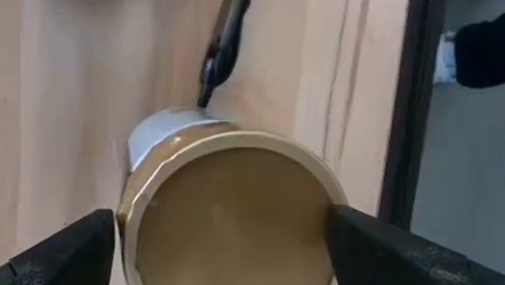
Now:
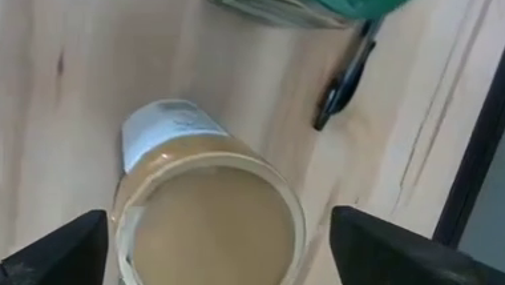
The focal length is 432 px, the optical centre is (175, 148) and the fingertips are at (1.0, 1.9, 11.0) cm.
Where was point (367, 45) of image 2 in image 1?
[239, 3]
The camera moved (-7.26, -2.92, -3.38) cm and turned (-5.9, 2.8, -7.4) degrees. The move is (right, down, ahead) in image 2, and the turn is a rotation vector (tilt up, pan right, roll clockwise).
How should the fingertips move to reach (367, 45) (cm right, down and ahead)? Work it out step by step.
Match in image 1: (239, 3)
Lens distortion: small
Corrected for the turn = (239, 3) rotated by (5.9, -2.8, 7.4) degrees = (241, -38)
Disparity in x = 241 - 367 = -126 px
Pixels from centre = 241 - 175 = 66 px
Depth = (focal length * move right - pixels from centre * move ahead) / disparity = (432 * (-7.26) - 66 * (-3.38)) / (-126) = (-3136.32 - (-223.08)) / (-126) = -2913.24 / (-126) = 23.1 cm
Right of the camera = (x - centre x) * depth / focal length = (367 - 175) * 23.1 / 432 = 10.3 cm
Down from the camera = (y - centre y) * depth / focal length = (45 - 148) * 23.1 / 432 = -5.5 cm
Offset = (right, down, depth) - fingertips = (10.3, -5.5, 23.1) - (1.0, 1.9, 11.0) = (9.3, -7.4, 12.1) cm
Would the fingertips close on that exact spot? no
